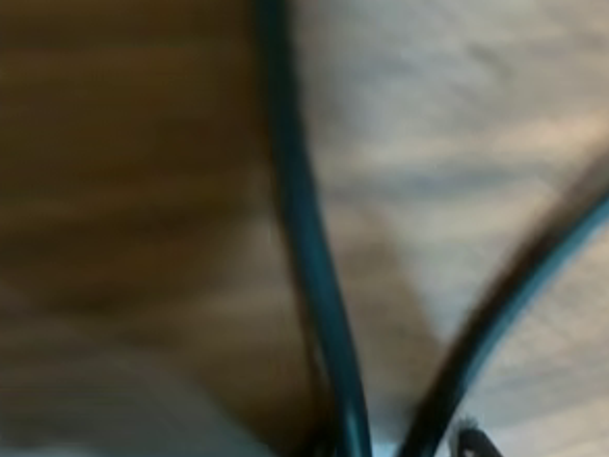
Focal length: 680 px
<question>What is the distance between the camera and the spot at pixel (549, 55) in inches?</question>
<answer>3.1 inches.</answer>
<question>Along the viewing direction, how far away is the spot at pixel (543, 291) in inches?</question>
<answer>Roughly 3.7 inches.</answer>
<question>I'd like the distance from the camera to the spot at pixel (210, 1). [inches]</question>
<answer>About 2.7 inches from the camera.</answer>
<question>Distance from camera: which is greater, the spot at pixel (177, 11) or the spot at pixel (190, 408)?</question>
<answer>It would be the spot at pixel (190, 408).</answer>
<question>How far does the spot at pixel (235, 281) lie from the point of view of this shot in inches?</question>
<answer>That's 3.3 inches.</answer>
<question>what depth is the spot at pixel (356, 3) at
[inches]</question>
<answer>Roughly 2.8 inches.</answer>
